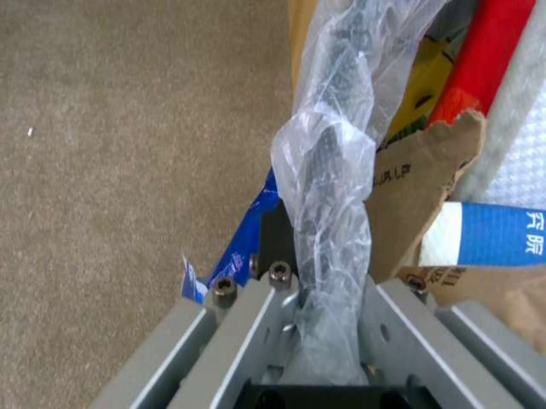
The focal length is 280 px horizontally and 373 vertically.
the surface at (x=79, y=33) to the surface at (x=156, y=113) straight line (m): 0.21
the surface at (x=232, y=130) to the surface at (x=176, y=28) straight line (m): 0.22
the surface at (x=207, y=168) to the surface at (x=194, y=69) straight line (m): 0.17
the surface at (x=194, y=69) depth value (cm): 54
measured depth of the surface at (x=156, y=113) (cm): 50
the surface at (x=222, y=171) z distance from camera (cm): 48
